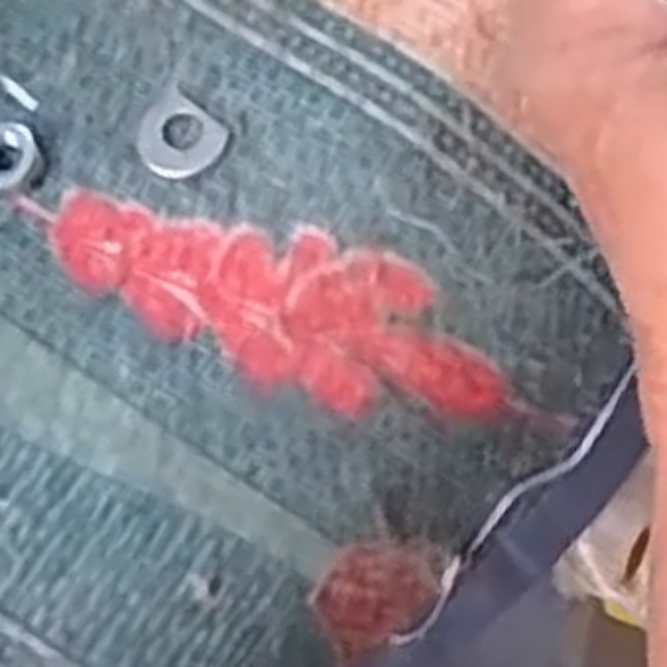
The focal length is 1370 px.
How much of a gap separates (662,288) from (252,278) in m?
0.08

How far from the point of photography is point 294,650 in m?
0.27

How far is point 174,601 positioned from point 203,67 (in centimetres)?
10.2

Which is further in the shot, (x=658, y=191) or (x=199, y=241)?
(x=199, y=241)

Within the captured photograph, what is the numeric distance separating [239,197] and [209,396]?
3.8cm

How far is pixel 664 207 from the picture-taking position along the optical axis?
0.22 meters

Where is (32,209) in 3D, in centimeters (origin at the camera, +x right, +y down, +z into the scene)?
(-5.9, -2.4, 26.7)

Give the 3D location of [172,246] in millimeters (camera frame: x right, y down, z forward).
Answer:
(-31, -17, 261)

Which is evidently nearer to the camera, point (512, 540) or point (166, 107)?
point (166, 107)

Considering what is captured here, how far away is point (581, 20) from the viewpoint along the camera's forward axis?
0.744 feet

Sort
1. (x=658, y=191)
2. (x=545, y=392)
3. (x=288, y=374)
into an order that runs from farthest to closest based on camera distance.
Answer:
(x=545, y=392) → (x=288, y=374) → (x=658, y=191)

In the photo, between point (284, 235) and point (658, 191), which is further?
point (284, 235)

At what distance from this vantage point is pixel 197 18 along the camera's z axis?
10.66 inches

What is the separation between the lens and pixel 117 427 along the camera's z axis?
25.4 centimetres

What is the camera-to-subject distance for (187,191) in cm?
26.3

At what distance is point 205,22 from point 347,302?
0.06 metres

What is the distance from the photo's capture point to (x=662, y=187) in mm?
215

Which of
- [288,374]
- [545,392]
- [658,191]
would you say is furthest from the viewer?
[545,392]

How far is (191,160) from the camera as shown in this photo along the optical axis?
26.3 centimetres

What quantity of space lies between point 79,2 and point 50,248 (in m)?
0.05

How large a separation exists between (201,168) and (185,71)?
0.02 meters

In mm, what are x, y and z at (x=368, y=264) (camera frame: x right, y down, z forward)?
(7, -13, 259)

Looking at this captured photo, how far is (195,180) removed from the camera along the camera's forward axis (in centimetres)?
26.3
